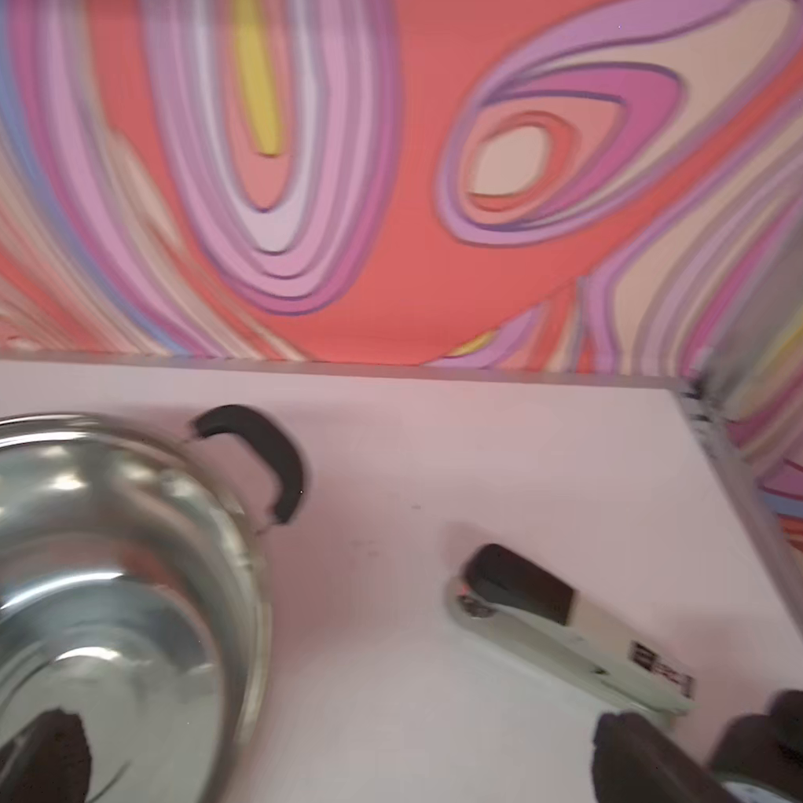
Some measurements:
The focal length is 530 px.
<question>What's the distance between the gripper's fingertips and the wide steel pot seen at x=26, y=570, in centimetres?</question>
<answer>About 31.6 cm.</answer>
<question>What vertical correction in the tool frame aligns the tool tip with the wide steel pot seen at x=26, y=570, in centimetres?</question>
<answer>Down 12.9 cm.</answer>
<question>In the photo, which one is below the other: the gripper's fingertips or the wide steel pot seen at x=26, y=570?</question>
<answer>The gripper's fingertips.</answer>
